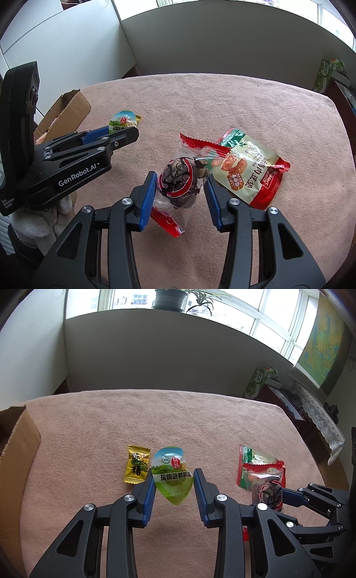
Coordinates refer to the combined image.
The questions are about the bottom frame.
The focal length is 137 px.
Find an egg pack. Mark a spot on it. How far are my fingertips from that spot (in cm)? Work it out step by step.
Where the fingertips would meet: at (174, 472), depth ≈ 13.1 cm
Egg pack: at (172, 474), depth ≈ 10.5 cm
Ahead = object depth - fingertip depth = 10.5 - 13.1 = -2.6 cm
Right of the fingertips ≈ -0.2 cm
Down from the fingertips ≈ -0.5 cm
Distance = √(ahead² + right² + down²) = √((-2.6)² + (-0.2)² + (-0.5)²) = 2.7 cm
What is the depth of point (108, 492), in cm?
12.6
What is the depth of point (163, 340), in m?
0.512
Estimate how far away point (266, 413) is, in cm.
30.3
